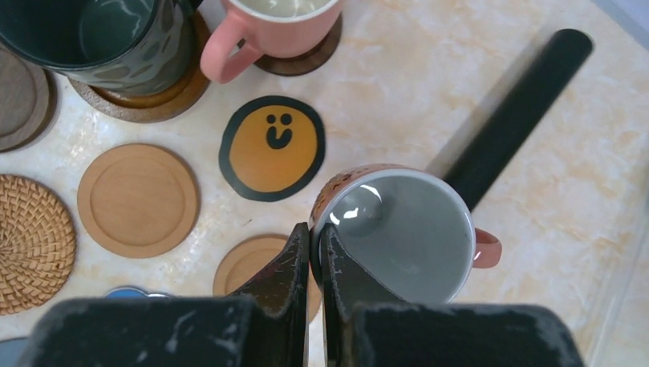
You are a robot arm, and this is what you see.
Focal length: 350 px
| farther object (point [586, 175] | point [172, 179]) | point [586, 175] |
| line length point [256, 53] to point [152, 162] | 12.0 cm |
| farther of point [319, 88] and point [427, 198] | point [319, 88] |
| depth at point [152, 162] | 27.0 cm |
